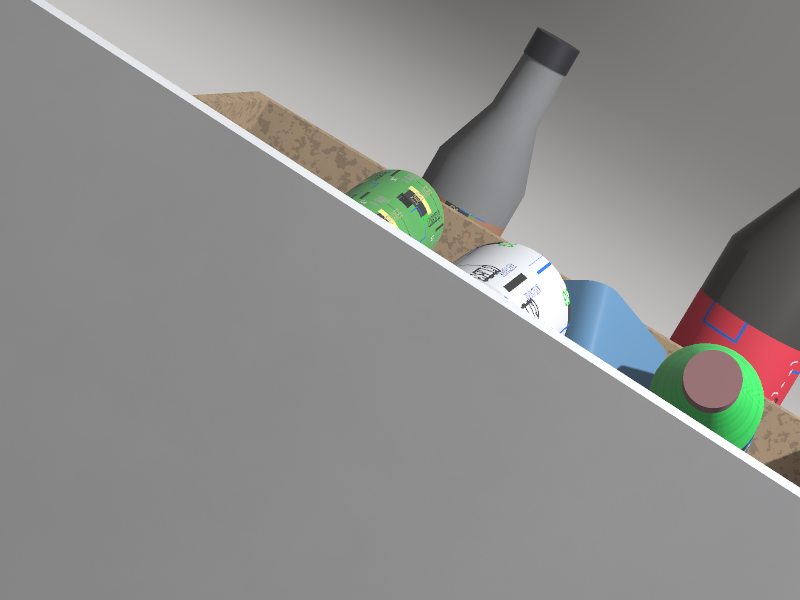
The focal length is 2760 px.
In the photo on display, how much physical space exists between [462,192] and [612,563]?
2.029 ft

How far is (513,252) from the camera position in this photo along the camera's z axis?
1.417 metres

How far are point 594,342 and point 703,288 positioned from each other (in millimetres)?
199

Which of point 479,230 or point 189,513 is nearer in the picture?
point 189,513

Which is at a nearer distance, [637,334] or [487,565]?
[487,565]

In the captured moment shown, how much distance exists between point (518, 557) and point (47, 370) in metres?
0.218

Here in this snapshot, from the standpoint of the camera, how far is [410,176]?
148.0cm

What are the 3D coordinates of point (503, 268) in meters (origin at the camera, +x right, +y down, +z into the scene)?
(0.052, -0.016, 1.384)

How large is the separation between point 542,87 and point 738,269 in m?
0.169

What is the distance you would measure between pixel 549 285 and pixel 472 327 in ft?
1.054

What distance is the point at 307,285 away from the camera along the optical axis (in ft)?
3.663

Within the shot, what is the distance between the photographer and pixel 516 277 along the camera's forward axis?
138.1 centimetres

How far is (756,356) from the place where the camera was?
160.0 cm

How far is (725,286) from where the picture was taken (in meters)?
1.608

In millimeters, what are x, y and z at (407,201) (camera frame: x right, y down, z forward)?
(4, -51, 1442)

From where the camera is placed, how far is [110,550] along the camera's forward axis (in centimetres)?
114.5

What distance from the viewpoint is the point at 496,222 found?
5.507 feet

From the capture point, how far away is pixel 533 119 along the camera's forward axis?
167.5cm

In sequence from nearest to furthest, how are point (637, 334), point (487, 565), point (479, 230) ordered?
point (487, 565), point (637, 334), point (479, 230)

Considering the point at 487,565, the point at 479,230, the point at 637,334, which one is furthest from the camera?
the point at 479,230

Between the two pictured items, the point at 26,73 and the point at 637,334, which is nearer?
the point at 26,73

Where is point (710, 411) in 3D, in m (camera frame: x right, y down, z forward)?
(0.156, 0.056, 1.391)

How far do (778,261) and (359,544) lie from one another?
552mm
